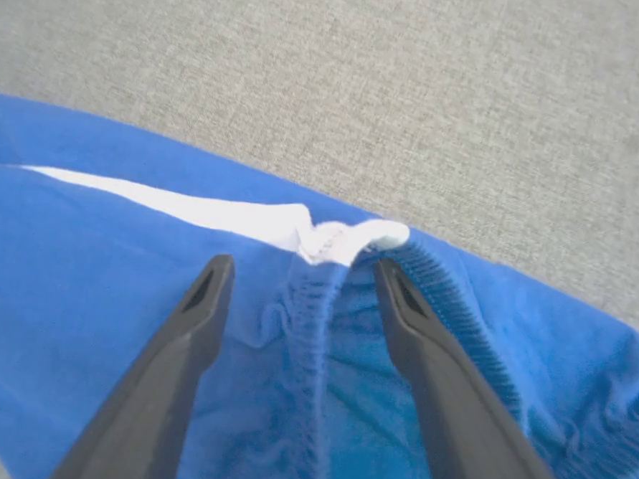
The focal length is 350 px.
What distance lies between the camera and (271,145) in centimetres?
14.2

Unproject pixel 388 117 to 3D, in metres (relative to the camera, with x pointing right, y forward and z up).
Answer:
(0.028, 0.147, 0.050)

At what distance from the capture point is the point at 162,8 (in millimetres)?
156

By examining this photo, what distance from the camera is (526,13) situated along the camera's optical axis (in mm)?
165

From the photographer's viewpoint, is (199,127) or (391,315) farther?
(199,127)

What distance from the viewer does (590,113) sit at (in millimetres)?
153

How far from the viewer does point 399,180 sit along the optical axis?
142 mm

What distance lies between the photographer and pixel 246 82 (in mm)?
148

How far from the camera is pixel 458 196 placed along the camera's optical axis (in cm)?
14.1

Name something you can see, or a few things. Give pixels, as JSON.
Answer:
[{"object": "gathered waistband", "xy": [305, 328]}]

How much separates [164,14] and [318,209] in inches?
4.75

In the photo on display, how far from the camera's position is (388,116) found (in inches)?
5.81

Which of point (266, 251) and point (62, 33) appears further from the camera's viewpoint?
point (62, 33)

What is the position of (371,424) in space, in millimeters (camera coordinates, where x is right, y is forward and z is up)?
(16, 115, -58)

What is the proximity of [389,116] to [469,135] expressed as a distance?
3.3cm

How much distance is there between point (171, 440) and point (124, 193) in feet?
0.29

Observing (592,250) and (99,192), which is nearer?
(99,192)

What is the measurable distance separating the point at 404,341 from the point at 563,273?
0.09m
